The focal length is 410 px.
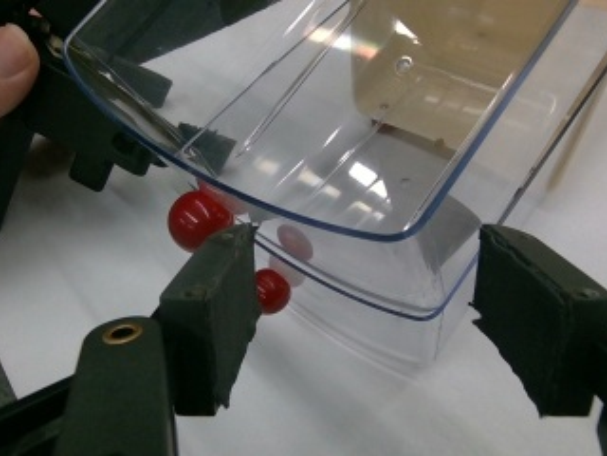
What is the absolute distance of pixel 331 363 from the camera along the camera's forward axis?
0.563ft

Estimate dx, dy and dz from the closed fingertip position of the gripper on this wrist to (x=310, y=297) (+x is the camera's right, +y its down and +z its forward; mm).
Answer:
(-14, 26, 81)

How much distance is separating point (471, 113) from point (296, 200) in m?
0.125

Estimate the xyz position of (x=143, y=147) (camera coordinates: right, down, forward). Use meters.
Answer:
(-0.072, -0.037, 0.192)

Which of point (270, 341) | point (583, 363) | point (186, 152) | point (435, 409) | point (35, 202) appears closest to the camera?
point (583, 363)

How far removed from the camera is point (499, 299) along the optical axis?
0.288 feet

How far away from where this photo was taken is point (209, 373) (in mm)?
72

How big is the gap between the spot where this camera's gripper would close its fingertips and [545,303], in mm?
48

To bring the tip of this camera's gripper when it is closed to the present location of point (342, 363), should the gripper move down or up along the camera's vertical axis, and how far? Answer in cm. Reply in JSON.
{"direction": "down", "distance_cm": 5.0}

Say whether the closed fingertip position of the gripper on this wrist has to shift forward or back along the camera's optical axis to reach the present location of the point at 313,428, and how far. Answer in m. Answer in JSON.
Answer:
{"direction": "forward", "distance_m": 0.045}

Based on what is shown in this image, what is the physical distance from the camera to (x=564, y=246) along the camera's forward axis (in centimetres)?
19.3

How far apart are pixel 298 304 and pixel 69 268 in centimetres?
12.6

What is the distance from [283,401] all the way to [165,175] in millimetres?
163

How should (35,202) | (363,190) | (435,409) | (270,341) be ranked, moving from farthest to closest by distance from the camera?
1. (35,202)
2. (363,190)
3. (270,341)
4. (435,409)

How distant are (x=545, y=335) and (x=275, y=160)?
0.203 m

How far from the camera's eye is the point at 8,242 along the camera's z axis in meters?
0.243

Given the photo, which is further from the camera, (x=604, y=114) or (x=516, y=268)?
(x=604, y=114)

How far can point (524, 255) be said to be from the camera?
0.263ft

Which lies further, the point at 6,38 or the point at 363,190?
the point at 363,190

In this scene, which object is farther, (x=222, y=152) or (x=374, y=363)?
(x=222, y=152)

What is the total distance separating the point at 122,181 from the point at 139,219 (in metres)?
0.039

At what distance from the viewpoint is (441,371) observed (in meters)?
0.163

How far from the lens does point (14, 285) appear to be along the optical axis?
222 mm

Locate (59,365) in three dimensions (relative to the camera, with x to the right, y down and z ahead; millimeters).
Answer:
(-107, 61, 189)

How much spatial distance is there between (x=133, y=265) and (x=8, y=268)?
70mm

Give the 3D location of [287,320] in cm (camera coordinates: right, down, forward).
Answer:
(-0.7, 4.2, 18.7)

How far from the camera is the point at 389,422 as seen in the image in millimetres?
153
